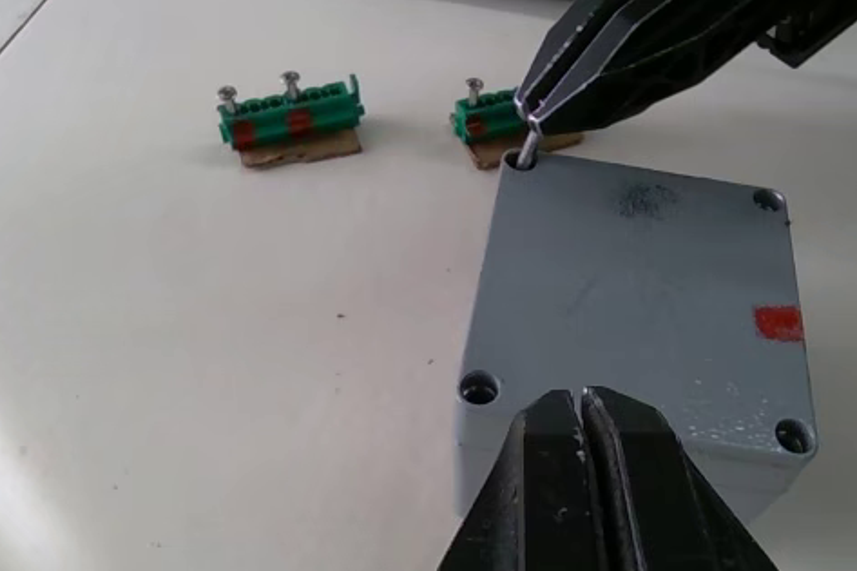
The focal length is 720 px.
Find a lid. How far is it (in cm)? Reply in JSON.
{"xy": [640, 301], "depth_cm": 15.4}
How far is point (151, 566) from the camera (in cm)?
17.1
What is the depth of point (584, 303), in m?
0.152
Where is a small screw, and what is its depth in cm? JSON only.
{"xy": [524, 151], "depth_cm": 16.8}
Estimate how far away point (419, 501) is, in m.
0.184
